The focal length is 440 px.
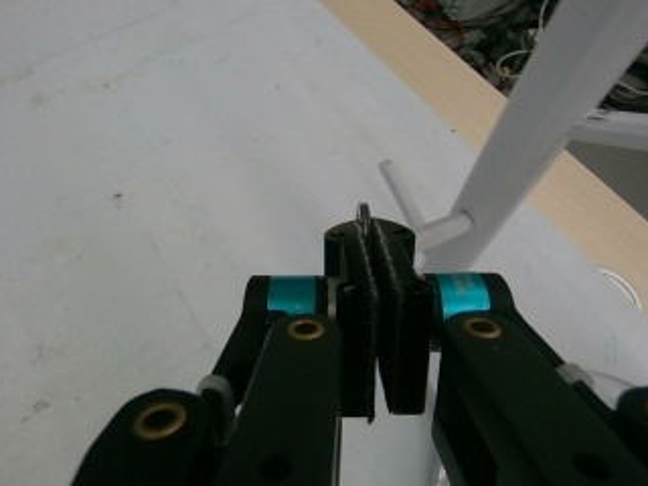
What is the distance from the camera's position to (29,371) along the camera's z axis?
0.26 meters

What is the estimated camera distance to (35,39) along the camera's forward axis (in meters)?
0.39

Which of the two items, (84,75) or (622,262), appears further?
(84,75)

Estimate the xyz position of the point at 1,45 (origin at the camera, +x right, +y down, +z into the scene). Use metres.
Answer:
(-0.287, -0.175, 0.384)

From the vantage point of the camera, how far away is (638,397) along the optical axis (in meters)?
0.06

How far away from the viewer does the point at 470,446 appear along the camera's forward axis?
0.223 feet

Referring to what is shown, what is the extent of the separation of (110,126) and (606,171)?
137.9 centimetres

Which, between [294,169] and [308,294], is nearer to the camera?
[308,294]

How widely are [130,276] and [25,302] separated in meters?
0.07

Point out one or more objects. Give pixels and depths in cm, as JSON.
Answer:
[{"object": "peg", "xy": [403, 191], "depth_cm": 20.4}]

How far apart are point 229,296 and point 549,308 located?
20.8cm

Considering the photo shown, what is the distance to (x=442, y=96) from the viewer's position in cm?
37.0

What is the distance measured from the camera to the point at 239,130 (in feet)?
1.14

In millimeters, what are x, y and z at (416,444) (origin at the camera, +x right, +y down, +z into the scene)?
(53, 116, 252)

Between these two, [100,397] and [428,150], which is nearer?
[100,397]

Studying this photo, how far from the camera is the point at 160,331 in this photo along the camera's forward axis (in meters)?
0.28

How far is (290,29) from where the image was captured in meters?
0.40

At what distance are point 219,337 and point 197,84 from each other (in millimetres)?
218
